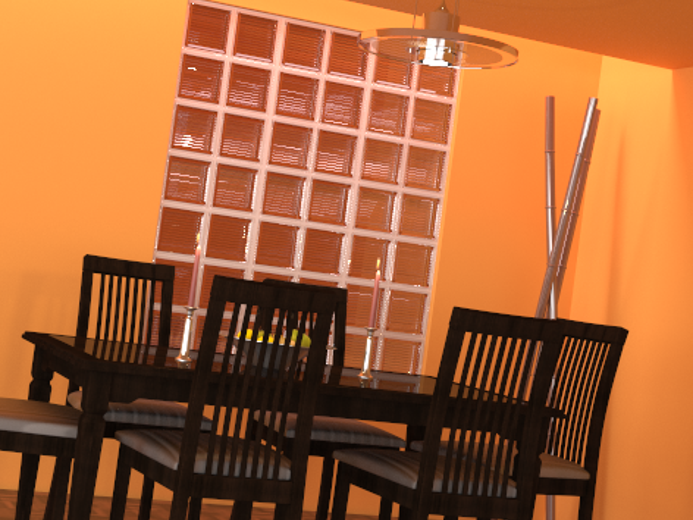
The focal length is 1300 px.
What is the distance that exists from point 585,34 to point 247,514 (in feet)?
6.57

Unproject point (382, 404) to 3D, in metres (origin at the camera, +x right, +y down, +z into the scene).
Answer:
(0.08, 0.35, 3.19)

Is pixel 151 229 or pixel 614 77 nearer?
pixel 151 229

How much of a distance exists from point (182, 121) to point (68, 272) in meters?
0.65

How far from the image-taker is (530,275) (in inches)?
197

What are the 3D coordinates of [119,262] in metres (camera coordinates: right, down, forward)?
(-0.67, 0.01, 3.83)

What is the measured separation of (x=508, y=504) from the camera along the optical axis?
3093mm

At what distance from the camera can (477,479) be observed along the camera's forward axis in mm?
3061

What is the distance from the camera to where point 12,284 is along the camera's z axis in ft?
13.7

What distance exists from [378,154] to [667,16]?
3.96 ft

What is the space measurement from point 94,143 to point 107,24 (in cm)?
40

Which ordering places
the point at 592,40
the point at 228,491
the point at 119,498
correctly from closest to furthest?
1. the point at 228,491
2. the point at 119,498
3. the point at 592,40

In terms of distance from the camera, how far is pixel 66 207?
424 cm

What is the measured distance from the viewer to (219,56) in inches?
176

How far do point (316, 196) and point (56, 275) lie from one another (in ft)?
3.22

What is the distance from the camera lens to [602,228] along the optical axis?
195 inches

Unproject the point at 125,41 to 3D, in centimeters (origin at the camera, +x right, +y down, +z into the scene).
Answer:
(-74, -73, 430)

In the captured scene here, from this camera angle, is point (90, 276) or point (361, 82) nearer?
point (90, 276)

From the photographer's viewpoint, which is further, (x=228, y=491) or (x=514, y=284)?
(x=514, y=284)

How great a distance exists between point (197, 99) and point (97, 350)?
4.92 feet

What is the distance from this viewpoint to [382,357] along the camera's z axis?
476 centimetres

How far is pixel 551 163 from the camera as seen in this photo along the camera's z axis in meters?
4.72

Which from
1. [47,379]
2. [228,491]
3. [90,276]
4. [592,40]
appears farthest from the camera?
[592,40]
